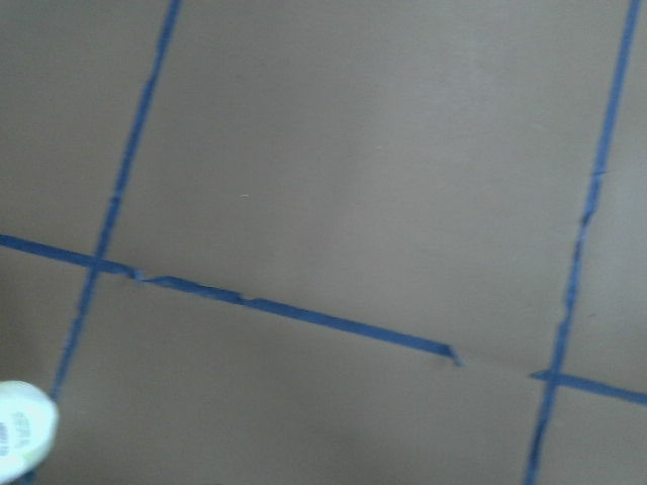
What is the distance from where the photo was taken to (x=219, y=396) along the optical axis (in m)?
0.385

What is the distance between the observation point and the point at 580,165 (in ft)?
1.332

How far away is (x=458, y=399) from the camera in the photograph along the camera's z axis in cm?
38.6

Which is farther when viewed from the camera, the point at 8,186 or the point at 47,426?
the point at 8,186

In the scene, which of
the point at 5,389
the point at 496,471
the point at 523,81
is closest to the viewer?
the point at 5,389

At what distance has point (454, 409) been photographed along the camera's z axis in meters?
0.386

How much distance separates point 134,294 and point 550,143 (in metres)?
0.379

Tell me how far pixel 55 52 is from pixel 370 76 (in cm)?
27.9

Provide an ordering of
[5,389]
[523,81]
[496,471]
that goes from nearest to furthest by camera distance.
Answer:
[5,389] < [496,471] < [523,81]

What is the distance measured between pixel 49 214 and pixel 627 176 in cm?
49.9

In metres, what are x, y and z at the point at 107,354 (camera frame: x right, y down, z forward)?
(-0.180, 0.094, 0.387)

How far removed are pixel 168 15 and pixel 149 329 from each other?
0.276m

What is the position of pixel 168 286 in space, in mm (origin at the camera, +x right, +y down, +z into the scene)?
(-131, 38, 393)

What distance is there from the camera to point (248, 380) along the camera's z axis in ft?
1.267

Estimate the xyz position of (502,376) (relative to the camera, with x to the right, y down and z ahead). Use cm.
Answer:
(14.8, 11.3, 38.8)

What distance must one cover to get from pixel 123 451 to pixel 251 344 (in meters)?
0.134

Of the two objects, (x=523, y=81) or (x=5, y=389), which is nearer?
(x=5, y=389)

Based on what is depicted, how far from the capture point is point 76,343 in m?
0.387

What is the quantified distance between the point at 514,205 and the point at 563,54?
0.146m

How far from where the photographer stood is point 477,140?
16.02 inches

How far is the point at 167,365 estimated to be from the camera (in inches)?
15.22

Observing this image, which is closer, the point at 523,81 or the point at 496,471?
the point at 496,471

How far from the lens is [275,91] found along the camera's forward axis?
409mm
